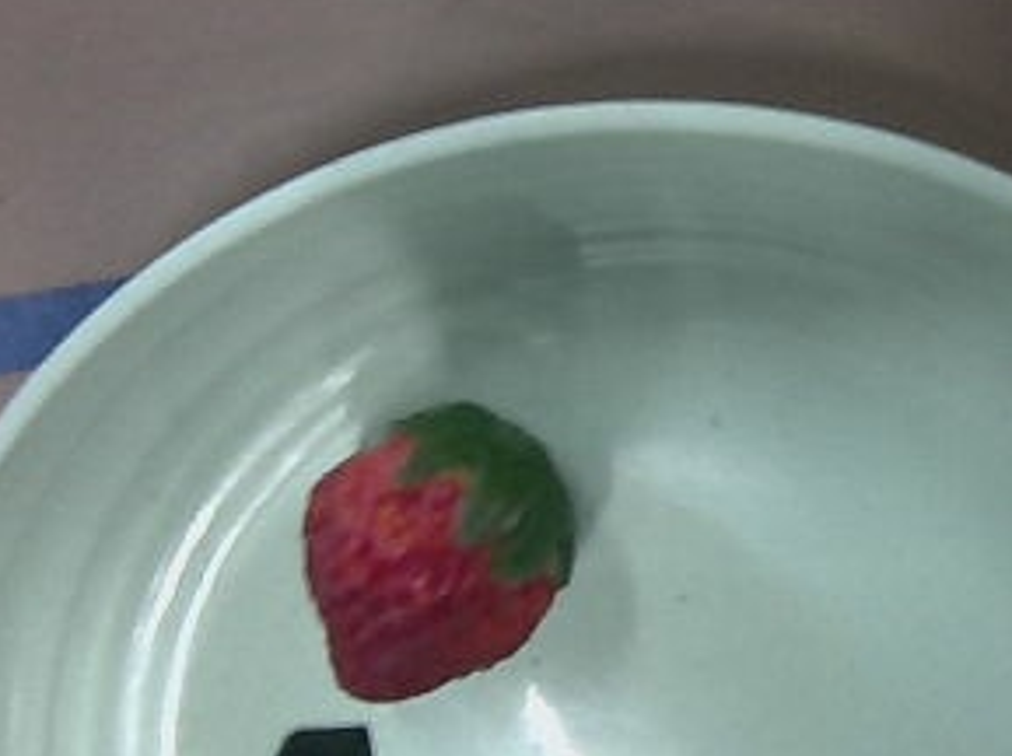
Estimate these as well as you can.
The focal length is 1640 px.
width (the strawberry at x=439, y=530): 3 cm
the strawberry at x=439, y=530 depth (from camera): 19 cm
